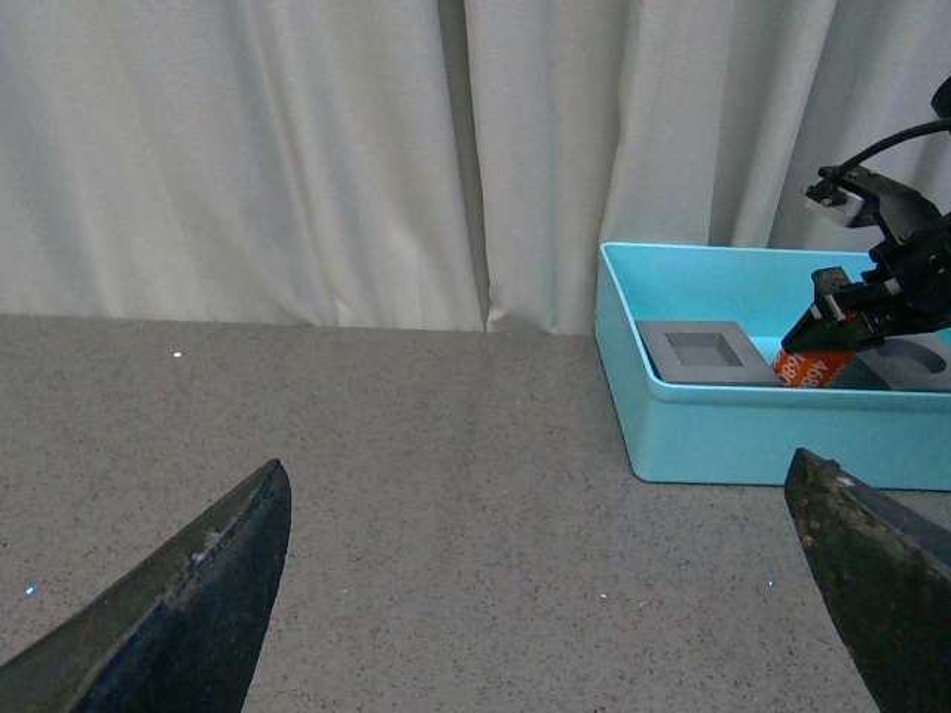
end effector tip to the orange cylinder distance: 44 cm
the box at (688,431) left/right from fingers: right 14 cm
